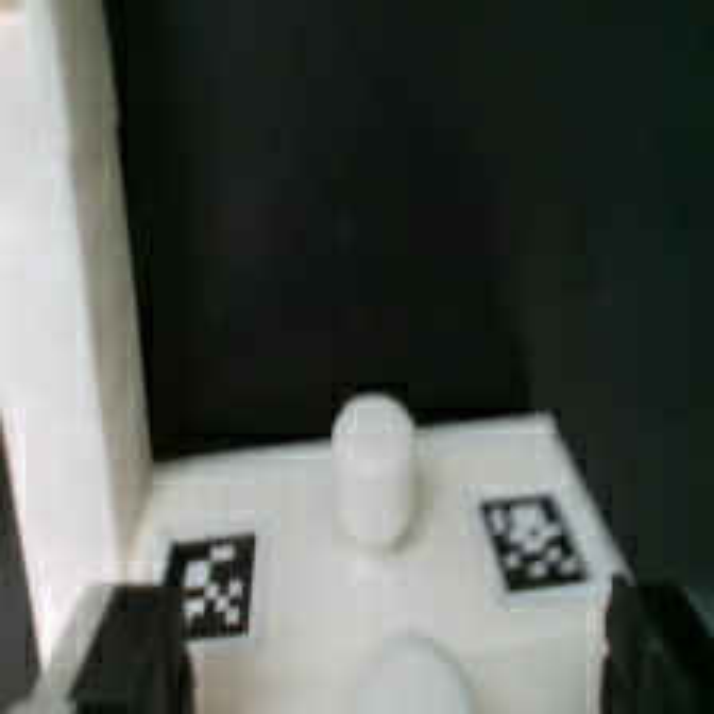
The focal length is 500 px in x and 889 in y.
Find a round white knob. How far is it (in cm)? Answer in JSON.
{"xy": [374, 438], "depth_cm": 12.1}
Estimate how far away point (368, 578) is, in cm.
12.2
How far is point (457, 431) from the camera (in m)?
0.148
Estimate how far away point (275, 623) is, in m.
0.109
